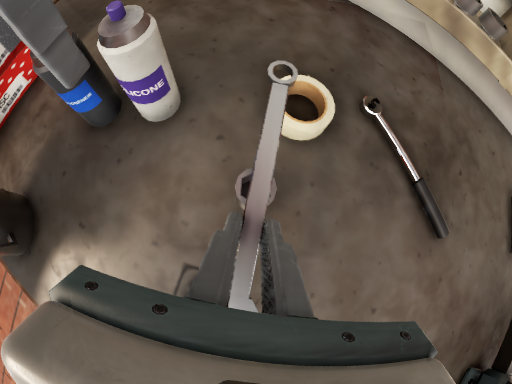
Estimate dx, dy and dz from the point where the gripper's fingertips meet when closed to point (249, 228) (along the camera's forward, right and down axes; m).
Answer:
(-0.003, -0.002, -0.001)

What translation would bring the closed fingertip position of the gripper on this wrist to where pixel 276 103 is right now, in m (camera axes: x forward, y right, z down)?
(0.022, 0.023, -0.115)

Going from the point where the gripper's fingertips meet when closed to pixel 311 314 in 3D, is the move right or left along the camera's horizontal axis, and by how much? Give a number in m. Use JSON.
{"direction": "right", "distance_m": 0.026}

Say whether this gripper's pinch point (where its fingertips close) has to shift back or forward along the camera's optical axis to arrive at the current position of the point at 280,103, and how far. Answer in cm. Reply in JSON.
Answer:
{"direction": "forward", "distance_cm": 2.2}

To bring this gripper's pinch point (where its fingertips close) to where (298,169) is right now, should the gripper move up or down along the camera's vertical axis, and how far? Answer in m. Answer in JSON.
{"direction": "up", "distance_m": 0.060}

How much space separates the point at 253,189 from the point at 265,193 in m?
0.011

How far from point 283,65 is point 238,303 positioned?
233 mm

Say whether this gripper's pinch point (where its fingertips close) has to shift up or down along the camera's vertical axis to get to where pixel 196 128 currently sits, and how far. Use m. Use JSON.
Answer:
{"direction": "up", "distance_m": 0.117}

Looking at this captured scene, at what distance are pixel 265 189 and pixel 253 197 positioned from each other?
0.040 ft

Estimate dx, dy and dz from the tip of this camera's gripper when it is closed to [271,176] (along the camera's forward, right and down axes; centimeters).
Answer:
(0.7, 1.7, -4.4)

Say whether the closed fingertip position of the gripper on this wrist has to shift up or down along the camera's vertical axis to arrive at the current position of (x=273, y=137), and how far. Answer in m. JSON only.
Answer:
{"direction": "up", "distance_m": 0.079}

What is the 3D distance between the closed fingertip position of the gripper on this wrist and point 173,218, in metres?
0.137

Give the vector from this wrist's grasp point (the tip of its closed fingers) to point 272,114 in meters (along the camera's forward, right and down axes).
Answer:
(0.019, 0.019, -0.103)

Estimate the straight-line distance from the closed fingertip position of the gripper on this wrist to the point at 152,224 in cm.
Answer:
15.6

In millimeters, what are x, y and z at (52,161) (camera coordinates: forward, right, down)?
(298, -318, -48)

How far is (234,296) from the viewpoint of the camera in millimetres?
191

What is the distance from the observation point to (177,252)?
0.292 m

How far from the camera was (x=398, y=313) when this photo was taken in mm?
297

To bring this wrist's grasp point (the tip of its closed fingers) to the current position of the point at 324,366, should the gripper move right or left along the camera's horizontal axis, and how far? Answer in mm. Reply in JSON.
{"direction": "right", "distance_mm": 22}

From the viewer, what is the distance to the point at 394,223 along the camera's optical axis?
1.058ft
